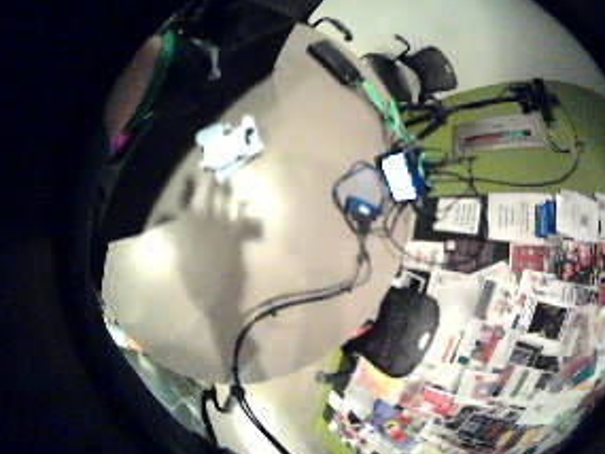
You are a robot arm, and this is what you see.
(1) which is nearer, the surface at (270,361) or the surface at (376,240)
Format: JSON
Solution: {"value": "surface at (270,361)"}
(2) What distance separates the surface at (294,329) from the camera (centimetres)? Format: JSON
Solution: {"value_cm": 30.0}
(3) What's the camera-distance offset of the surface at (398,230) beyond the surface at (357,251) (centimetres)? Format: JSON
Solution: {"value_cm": 5.5}
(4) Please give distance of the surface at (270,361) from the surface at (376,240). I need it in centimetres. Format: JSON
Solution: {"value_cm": 38.4}
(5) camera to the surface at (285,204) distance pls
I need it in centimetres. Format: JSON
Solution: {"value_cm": 28.5}
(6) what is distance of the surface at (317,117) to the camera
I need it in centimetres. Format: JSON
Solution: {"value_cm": 29.5}
